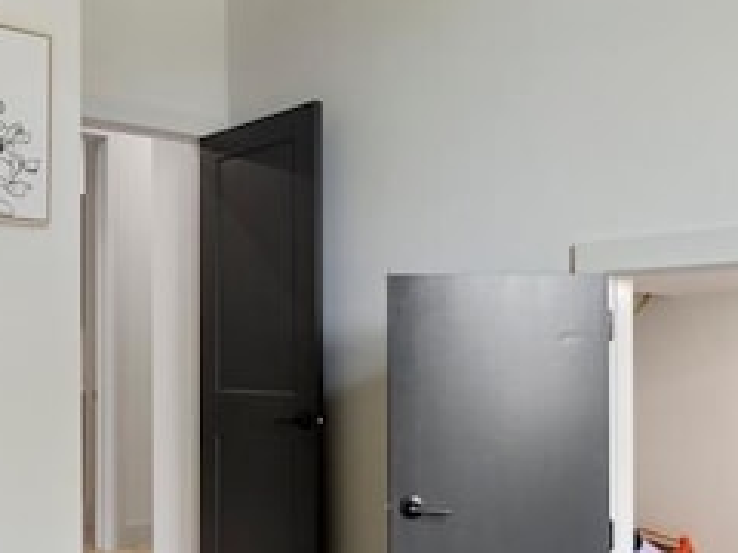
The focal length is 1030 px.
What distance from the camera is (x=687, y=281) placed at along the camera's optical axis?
3.18 m

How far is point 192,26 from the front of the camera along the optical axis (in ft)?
14.8

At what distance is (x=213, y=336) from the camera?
447 cm

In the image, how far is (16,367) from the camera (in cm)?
295

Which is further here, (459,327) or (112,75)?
(112,75)

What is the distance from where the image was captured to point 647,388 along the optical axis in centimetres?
423

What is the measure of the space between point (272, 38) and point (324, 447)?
5.68 feet

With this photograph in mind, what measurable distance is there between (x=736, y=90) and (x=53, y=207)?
196 cm

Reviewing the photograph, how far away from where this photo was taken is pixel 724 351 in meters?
3.96

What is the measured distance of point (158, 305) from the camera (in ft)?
16.4

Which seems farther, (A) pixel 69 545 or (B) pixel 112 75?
(B) pixel 112 75

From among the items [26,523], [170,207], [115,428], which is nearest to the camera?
[26,523]

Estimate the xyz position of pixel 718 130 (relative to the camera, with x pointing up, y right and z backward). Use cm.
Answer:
(40, 95, -280)

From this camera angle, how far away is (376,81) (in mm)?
3885

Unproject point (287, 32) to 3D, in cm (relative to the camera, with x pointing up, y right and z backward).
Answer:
(103, -34, -429)

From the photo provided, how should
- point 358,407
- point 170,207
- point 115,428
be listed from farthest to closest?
point 115,428 > point 170,207 > point 358,407

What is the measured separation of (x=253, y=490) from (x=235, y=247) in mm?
1012

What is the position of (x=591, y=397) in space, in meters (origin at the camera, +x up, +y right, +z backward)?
(-0.35, 0.64, -2.96)

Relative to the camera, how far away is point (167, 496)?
4.97 m

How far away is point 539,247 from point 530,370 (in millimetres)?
484

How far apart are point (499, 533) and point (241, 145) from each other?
2.07 meters

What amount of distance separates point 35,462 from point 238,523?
4.86ft

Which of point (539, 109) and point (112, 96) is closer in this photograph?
point (539, 109)
